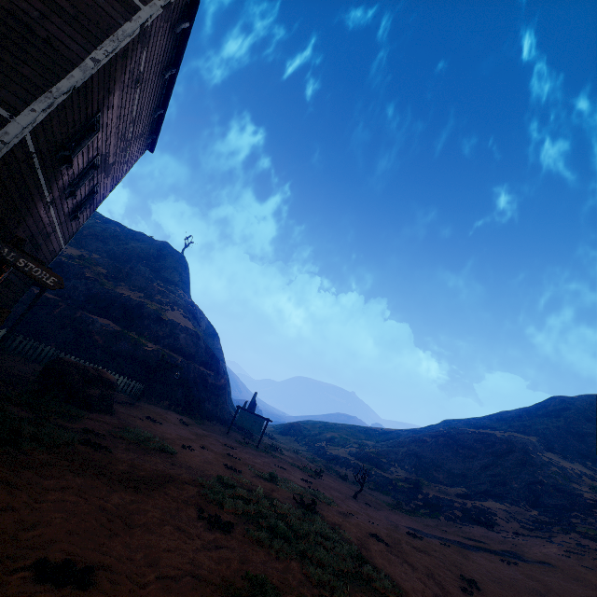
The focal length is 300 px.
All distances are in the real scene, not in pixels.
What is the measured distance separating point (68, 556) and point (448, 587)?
10.5 metres

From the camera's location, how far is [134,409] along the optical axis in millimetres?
15672

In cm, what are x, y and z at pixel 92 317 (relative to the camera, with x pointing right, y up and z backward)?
(-1477, -137, -2144)

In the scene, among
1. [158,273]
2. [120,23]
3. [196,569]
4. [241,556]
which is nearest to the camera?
[196,569]

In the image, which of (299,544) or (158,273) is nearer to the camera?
(299,544)

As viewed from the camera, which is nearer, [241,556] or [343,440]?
[241,556]

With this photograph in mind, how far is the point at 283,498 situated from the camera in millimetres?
10656

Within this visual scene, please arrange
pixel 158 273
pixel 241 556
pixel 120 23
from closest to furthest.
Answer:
pixel 241 556 < pixel 120 23 < pixel 158 273

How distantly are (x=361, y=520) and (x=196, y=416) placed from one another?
14727mm

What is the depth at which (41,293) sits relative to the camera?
12461 mm

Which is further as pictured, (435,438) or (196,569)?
(435,438)

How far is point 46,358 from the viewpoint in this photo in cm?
1594

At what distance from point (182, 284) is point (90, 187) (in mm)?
40062

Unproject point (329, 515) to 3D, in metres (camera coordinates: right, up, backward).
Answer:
(1.16, -8.08, -11.12)

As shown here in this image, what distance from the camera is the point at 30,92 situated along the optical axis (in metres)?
5.36

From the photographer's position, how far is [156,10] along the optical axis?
6832 mm

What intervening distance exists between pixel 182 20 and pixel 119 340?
19.1 meters

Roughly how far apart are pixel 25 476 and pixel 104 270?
33142 millimetres

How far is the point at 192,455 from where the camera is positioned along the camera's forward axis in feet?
36.1

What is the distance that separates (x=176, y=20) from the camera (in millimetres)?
8242

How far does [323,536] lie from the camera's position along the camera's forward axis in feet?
27.6

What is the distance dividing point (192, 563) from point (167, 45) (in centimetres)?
1235

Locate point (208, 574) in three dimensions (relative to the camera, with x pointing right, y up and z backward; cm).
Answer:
(-133, -409, -443)
